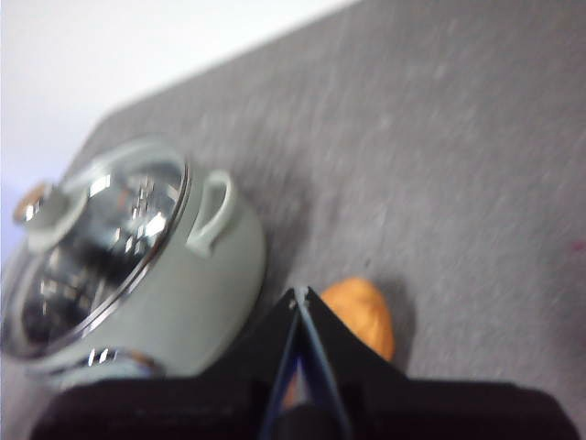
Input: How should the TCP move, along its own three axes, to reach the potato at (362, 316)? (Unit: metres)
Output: 0.044 m right, then 0.097 m down, then 0.131 m forward
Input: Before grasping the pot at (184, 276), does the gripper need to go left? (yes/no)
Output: yes
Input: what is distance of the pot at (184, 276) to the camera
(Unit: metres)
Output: 0.326 m
